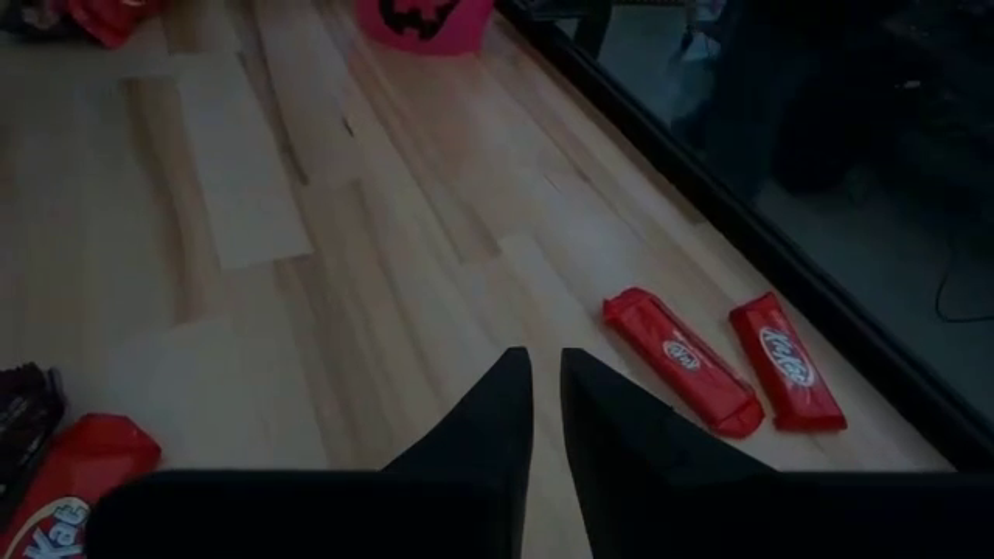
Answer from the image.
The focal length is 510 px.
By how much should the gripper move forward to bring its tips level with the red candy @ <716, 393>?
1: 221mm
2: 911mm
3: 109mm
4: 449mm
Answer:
3
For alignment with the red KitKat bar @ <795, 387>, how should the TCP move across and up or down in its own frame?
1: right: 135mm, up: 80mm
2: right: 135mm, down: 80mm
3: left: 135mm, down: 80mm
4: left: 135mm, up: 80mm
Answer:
2
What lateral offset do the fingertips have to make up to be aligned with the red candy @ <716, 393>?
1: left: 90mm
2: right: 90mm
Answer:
2
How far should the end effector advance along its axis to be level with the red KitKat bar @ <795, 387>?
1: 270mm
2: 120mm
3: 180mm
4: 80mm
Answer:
2
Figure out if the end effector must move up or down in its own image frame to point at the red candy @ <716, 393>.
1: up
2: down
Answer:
2
